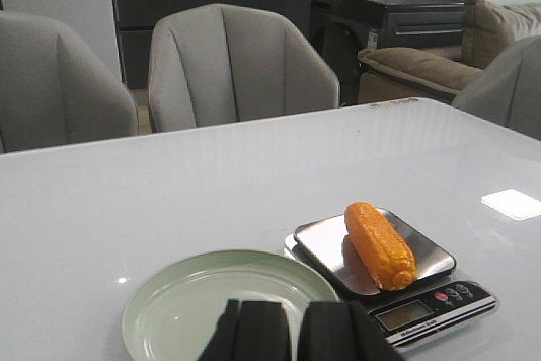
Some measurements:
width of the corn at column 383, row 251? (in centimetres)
about 4.4 centimetres
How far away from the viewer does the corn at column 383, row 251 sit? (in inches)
about 18.6 inches
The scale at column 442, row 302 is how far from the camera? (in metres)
about 0.490 metres
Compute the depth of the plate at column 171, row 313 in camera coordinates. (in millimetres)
about 473 millimetres
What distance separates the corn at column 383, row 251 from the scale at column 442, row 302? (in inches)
about 3.2 inches
